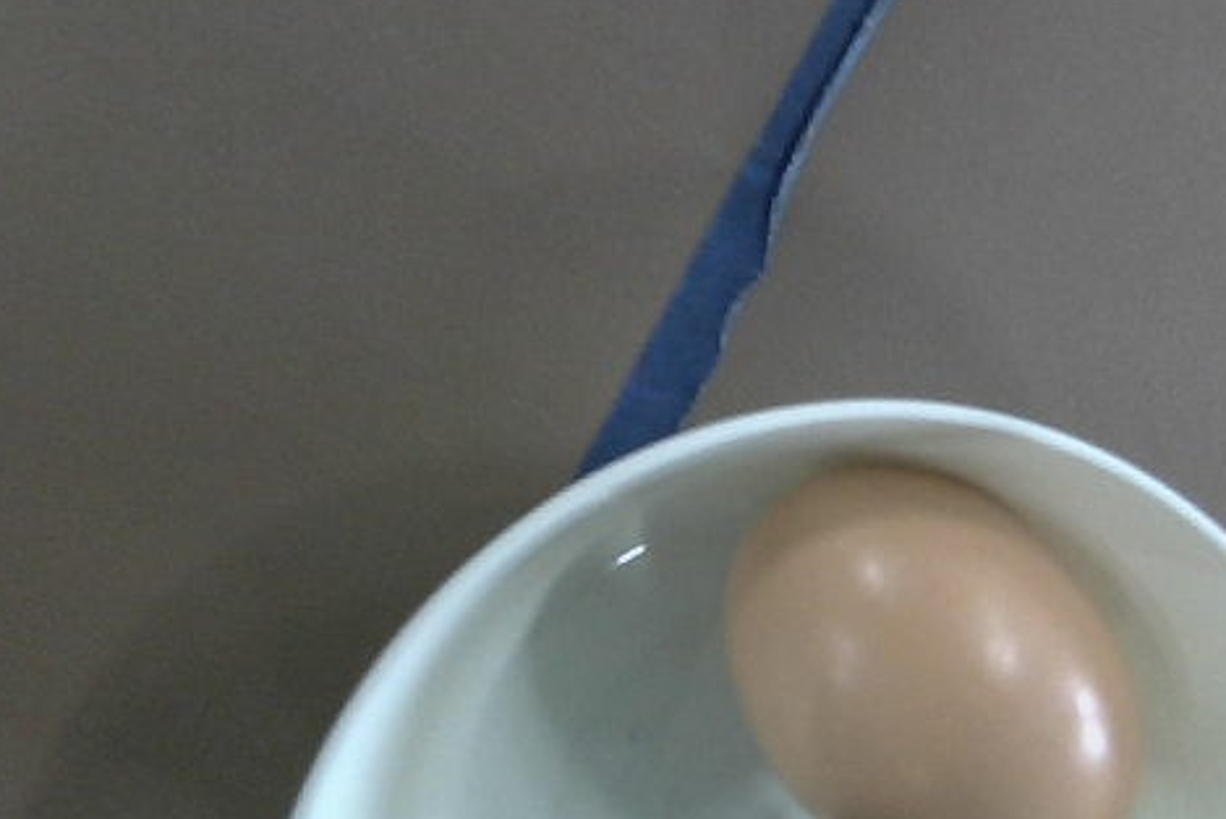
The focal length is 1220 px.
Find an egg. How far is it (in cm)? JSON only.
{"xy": [934, 686], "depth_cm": 13.7}
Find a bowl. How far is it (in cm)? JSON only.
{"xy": [545, 804], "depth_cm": 16.3}
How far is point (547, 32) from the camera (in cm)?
16.5
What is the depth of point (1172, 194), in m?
0.180
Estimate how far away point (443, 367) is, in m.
0.163
